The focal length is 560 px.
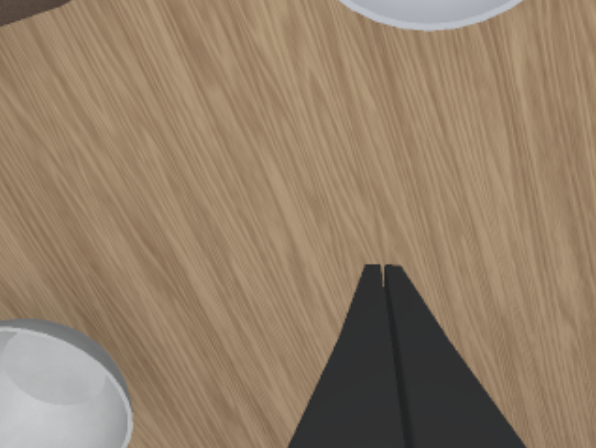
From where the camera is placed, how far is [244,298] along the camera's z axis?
35.5cm

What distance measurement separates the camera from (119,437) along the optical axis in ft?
1.237

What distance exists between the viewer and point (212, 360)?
15.05 inches

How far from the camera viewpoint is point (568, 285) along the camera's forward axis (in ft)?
1.097

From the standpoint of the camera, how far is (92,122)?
0.303 meters

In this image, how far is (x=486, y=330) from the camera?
13.98 inches

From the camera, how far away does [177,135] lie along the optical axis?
0.303 meters
